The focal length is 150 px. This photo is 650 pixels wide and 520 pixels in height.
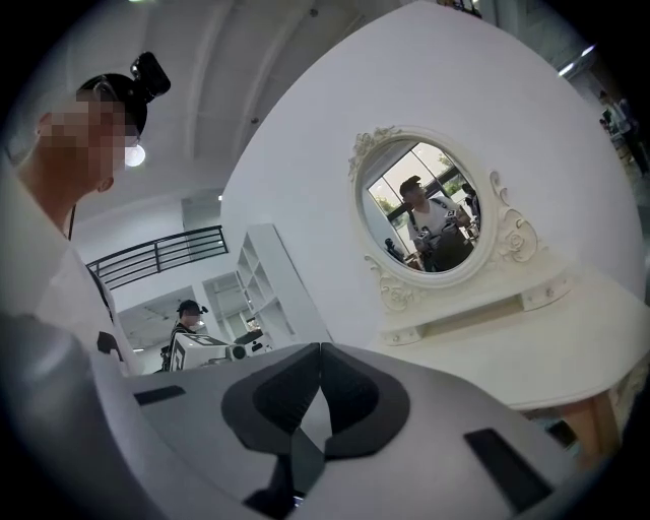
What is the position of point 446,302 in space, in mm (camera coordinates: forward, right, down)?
(501, 486, 143)

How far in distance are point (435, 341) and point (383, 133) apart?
81.5 centimetres

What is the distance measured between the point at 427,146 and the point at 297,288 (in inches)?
46.13

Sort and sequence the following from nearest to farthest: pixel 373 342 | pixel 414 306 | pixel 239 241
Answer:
pixel 414 306
pixel 373 342
pixel 239 241

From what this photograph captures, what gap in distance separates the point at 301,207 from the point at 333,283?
553 millimetres

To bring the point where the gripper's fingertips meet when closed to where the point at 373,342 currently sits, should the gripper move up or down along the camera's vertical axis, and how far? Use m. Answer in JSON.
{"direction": "down", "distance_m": 0.345}

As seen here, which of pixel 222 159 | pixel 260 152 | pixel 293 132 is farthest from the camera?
pixel 222 159

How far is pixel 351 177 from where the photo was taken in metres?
0.64

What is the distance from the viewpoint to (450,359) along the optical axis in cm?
33.2

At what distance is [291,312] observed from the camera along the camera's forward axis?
110.7cm

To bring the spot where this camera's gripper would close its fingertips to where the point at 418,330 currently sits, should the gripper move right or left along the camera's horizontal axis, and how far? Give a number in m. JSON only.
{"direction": "right", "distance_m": 0.389}

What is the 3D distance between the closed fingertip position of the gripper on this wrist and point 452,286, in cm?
62.1

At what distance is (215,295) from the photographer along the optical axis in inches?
122.02

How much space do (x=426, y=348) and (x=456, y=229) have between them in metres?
0.45

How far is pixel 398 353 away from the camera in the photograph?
1.706 ft

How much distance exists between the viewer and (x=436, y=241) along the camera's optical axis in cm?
51.8

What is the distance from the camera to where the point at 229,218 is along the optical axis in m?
2.43

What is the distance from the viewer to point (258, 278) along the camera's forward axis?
1.30 meters

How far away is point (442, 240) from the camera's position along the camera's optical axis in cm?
50.0

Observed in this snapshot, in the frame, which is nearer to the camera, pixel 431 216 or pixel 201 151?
pixel 431 216

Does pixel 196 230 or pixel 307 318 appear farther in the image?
pixel 196 230

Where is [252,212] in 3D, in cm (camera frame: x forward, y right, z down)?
(162.0, -81.1, -61.2)

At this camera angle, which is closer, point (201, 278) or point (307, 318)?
point (307, 318)

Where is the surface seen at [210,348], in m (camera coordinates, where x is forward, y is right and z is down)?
(0.151, -0.139, 0.102)

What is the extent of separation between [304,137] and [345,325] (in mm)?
1255

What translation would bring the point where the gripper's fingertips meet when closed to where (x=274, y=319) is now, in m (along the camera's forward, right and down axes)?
(1.475, -0.519, 0.530)

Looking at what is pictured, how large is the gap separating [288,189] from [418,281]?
1.00m
